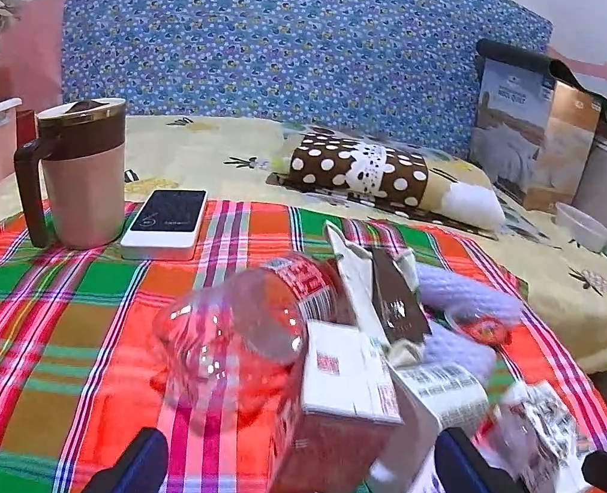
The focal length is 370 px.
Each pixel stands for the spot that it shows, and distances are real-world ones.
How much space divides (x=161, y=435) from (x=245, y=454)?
8.0 cm

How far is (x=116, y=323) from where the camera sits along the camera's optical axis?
0.739 feet

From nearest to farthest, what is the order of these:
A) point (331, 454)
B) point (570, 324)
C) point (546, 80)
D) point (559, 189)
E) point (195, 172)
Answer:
point (331, 454) → point (570, 324) → point (195, 172) → point (546, 80) → point (559, 189)

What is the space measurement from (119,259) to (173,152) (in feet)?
2.269

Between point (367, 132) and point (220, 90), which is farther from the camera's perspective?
point (367, 132)

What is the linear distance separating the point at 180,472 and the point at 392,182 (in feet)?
2.221

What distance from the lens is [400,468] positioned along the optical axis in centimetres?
13.6

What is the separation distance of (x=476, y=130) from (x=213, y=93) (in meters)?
1.020

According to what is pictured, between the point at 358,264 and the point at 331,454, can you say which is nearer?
the point at 331,454

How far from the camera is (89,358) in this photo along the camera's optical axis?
0.194 meters

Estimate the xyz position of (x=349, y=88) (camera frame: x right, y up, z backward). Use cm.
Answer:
(16.8, 60.8, -130.5)

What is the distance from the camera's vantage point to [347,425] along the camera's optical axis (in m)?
0.112

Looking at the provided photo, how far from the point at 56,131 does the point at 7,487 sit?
26.6cm

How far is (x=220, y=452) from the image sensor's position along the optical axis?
15.8 cm

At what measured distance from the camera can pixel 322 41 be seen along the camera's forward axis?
1.206 meters

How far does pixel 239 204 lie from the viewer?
426mm

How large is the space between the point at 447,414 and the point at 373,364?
0.048 meters

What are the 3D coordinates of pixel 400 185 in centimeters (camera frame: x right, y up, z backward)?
(19.4, 12.9, -73.0)

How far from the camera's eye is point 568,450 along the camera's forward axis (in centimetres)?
15.8

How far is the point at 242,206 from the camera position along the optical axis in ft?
1.384

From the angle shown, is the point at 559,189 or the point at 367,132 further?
the point at 367,132

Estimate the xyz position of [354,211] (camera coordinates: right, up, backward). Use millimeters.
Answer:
(97, 70, -713)

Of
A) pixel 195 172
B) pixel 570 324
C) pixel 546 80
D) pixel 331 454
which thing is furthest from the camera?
pixel 546 80
